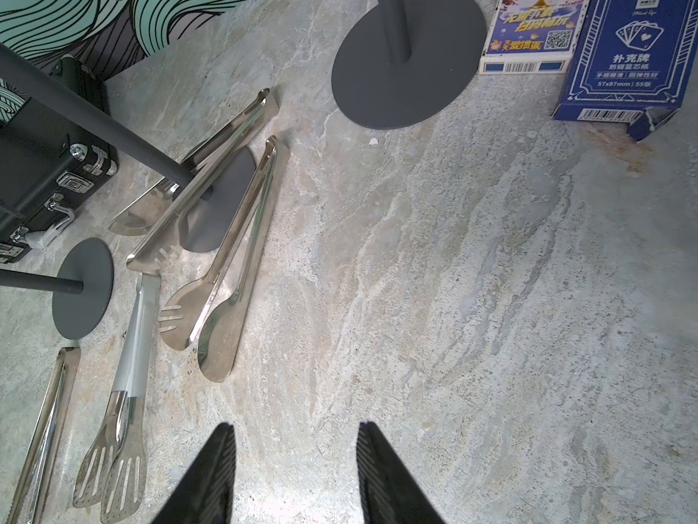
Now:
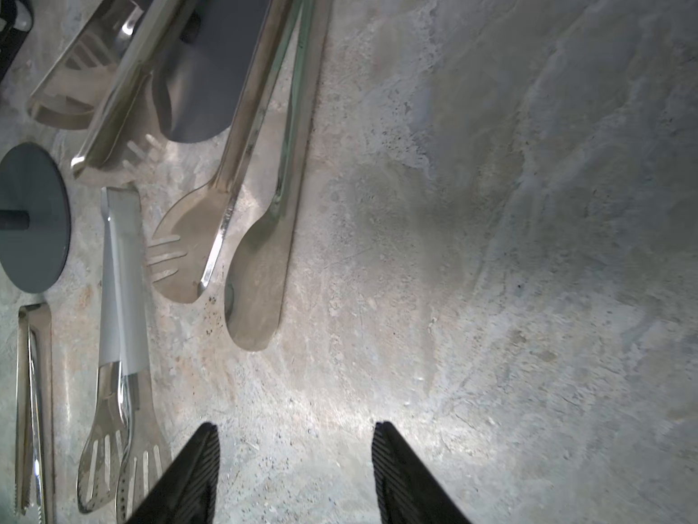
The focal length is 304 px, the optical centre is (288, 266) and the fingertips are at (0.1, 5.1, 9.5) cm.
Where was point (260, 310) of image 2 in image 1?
[224, 359]
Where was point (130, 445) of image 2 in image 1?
[118, 459]
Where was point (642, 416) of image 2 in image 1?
[411, 427]
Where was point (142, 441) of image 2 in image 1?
[127, 456]
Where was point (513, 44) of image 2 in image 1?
[354, 228]
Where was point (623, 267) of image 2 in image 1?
[400, 341]
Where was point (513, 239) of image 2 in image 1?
[354, 323]
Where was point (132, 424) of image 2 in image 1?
[124, 440]
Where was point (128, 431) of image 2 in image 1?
[119, 447]
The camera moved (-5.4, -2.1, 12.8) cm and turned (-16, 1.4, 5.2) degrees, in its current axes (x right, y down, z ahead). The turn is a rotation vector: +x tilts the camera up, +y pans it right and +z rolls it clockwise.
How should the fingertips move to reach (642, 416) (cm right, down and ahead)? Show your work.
Match in image 1: (411, 427)
Lens distortion: small
With the camera's turn undone = (411, 427) rotated by (16, -1.4, -5.2) degrees = (401, 319)
Disparity in x = 401 - 642 = -241 px
Pixels from centre = 401 - 288 = 113 px
Depth = (focal length · move right - pixels from centre · move ahead) / disparity = (304 · (-5.4) - 113 · 12.8) / (-241) = (-1641.6 - 1446.4) / (-241) = -3088 / (-241) = 12.8 cm
Right of the camera ≈ 14.9 cm
Down from the camera ≈ 6.0 cm
From the fingertips = (right, down, depth) - fingertips = (14.9, 6.0, 12.8) - (0.1, 5.1, 9.5) = (14.8, 0.9, 3.3) cm
If I closed now, would that point be between the fingertips? no
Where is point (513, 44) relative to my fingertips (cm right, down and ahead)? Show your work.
Match in image 1: (354, 228)
Lens distortion: small
With the camera's turn undone = (354, 228) rotated by (16, -1.4, -5.2) degrees = (343, 131)
Disparity in x = 343 - 513 = -170 px
Pixels from centre = 343 - 288 = 55 px
Depth = (focal length · move right - pixels from centre · move ahead) / disparity = (304 · (-5.4) - 55 · 12.8) / (-170) = (-1641.6 - 704) / (-170) = -2345.6 / (-170) = 13.8 cm
Right of the camera ≈ 10.2 cm
Down from the camera ≈ -9.4 cm
From the fingertips = (right, down, depth) - fingertips = (10.2, -9.4, 13.8) - (0.1, 5.1, 9.5) = (10.1, -14.5, 4.3) cm
If I closed now, would that point be between the fingertips? no
